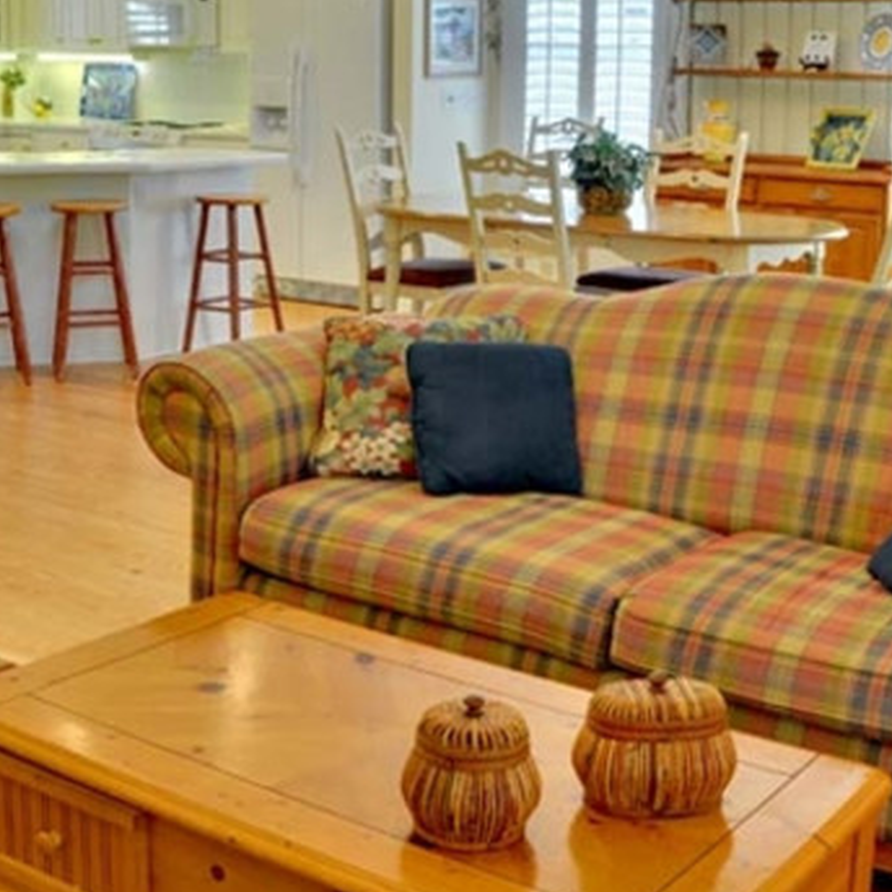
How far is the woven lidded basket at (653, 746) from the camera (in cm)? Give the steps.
Opposite edges: (570, 755), (737, 755)
Actual span ≈ 20.7 cm
Span in the image = 737 − 570 = 167 px
Focal length ≈ 1600 px
Distance = focal length × actual span ÷ span in the image = 1600 × 20.7 ÷ 167 = 198.3 cm
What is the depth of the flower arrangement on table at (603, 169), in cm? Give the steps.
Opposite edges: (602, 121), (602, 217)
Actual span ≈ 33.4 cm
Span in the image = 217 − 121 = 96 px
Distance = focal length × actual span ÷ span in the image = 1600 × 33.4 ÷ 96 = 556.7 cm
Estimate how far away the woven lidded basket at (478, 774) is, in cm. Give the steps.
Opposite edges: (471, 693), (471, 854)
Actual span ≈ 19.3 cm
Span in the image = 854 − 693 = 161 px
Distance = focal length × actual span ÷ span in the image = 1600 × 19.3 ÷ 161 = 191.8 cm
